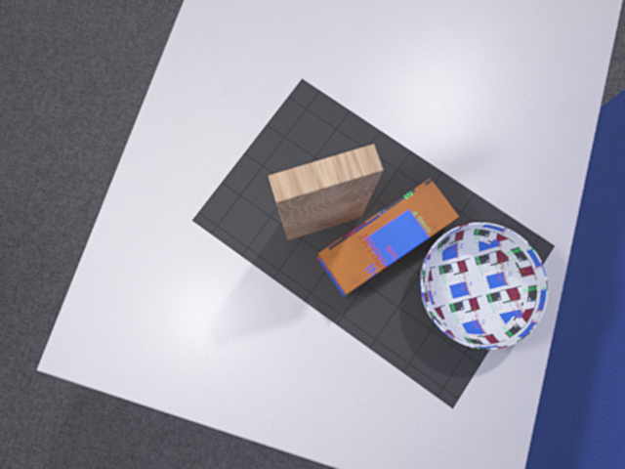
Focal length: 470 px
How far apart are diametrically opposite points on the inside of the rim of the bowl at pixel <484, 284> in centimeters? 15.6
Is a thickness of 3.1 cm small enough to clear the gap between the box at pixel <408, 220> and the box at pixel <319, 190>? No.
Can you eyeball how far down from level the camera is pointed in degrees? 80
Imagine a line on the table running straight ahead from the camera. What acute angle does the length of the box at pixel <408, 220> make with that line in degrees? 55
